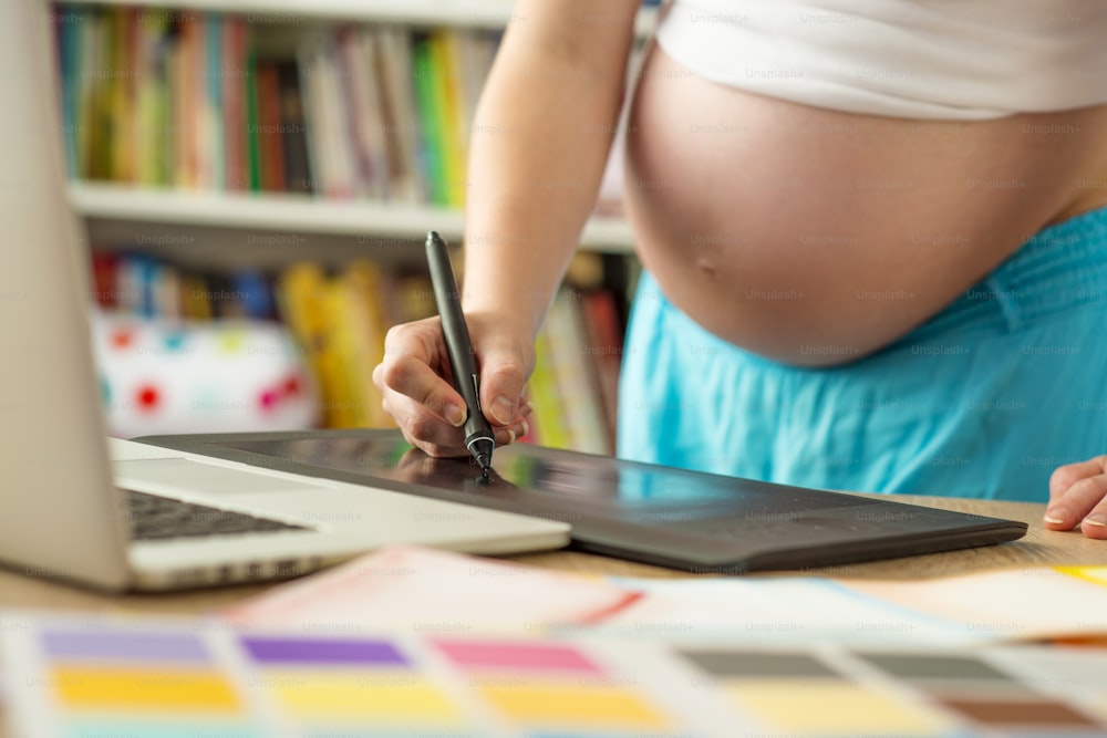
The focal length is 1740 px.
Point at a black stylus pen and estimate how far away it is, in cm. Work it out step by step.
Position in the image: (459, 350)
Edge pixels: (431, 232), (486, 474)
Apparent span = √((486 - 431)² + (474 - 232)²) = 248 px
Actual span ≈ 16.8 cm
Depth = focal length · actual span / apparent span = 1740 · 16.8 / 248 = 117.9 cm
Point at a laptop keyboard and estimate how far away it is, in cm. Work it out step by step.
Position in the image: (189, 518)
Edge pixels: (130, 513), (309, 529)
Apparent span = √((309 - 130)² + (529 - 513)²) = 180 px
Actual span ≈ 8.5 cm
Depth = focal length · actual span / apparent span = 1740 · 8.5 / 180 = 82.2 cm
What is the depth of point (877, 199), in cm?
135.9
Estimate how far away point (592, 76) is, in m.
1.457
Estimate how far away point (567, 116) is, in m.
1.418
